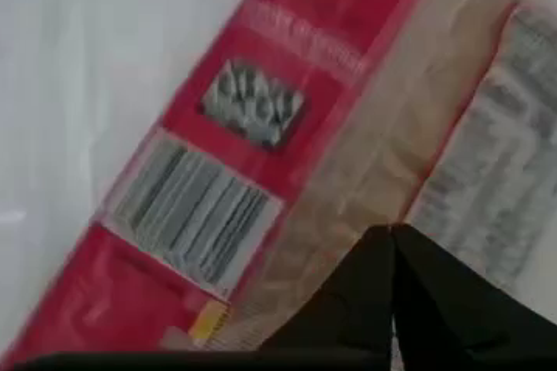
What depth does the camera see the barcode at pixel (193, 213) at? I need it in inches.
It's 5.1 inches away.
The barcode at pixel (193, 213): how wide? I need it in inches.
Somewhere near 1.5 inches.
